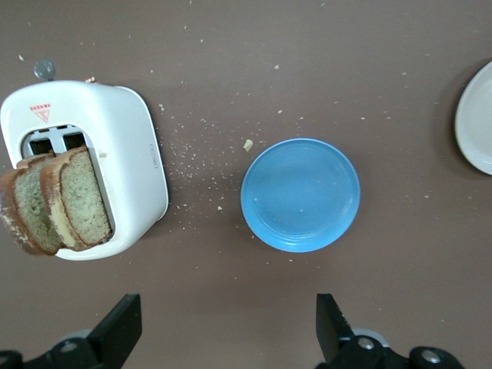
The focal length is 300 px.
What distance separates the bread at (24, 217) from the camera? A rough figure will do.

The camera is 30 centimetres from the bread at (24, 217).

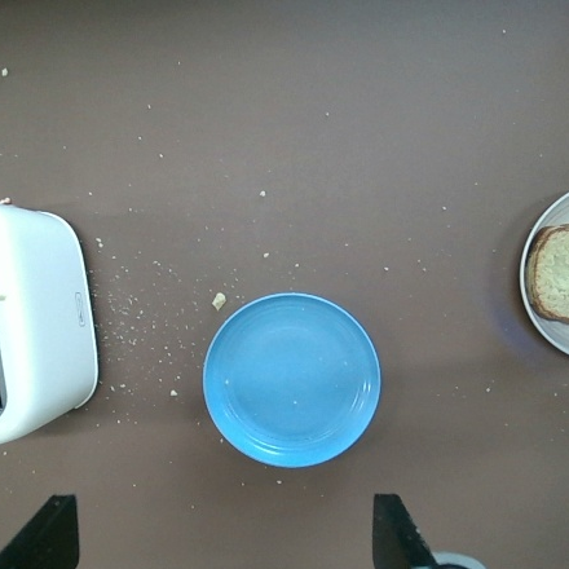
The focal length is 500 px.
What distance separates the toaster at (3, 265) from the camera? A rough figure will do.

The camera is 43 centimetres from the toaster at (3, 265).

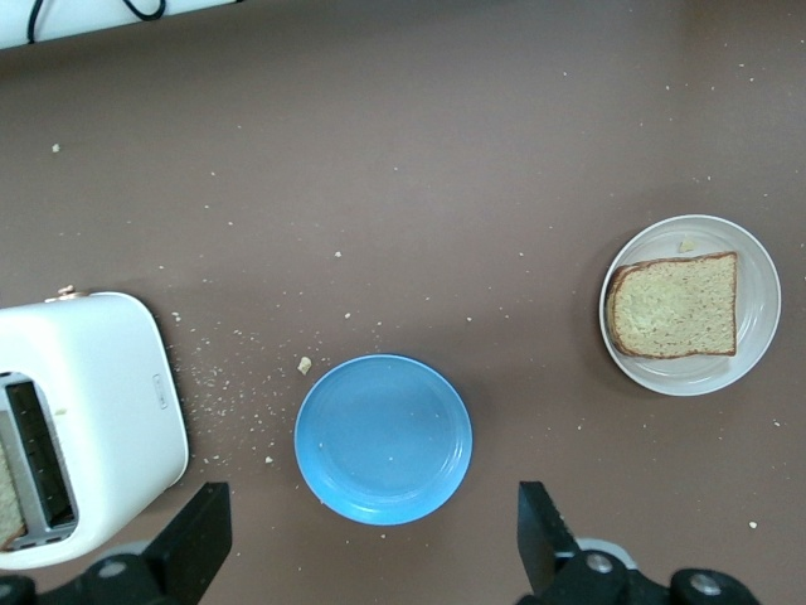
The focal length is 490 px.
What distance separates the blue plate at (384, 435) from the camera? A rough figure will do.

The camera is 56 centimetres from the blue plate at (384, 435).

